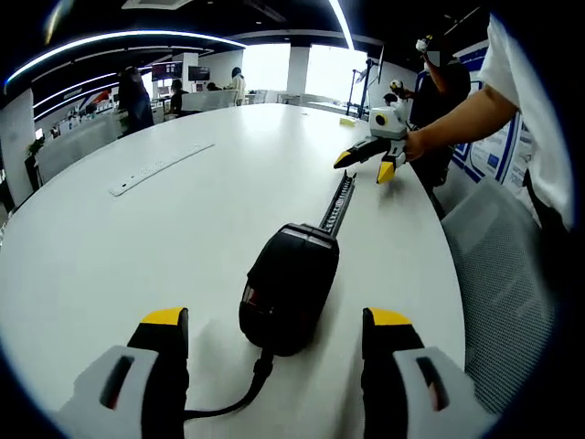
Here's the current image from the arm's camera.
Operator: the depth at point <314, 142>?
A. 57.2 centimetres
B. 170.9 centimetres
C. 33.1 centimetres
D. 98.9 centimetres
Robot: A.
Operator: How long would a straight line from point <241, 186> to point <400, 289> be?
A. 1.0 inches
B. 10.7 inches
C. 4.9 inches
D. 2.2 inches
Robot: B.
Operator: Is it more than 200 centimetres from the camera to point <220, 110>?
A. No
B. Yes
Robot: A.
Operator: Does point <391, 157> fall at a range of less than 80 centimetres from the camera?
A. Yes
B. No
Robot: A.
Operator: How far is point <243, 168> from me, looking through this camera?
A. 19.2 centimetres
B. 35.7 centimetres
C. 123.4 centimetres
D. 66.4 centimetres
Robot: B.
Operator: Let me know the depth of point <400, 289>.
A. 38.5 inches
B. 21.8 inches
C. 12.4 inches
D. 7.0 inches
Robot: D.
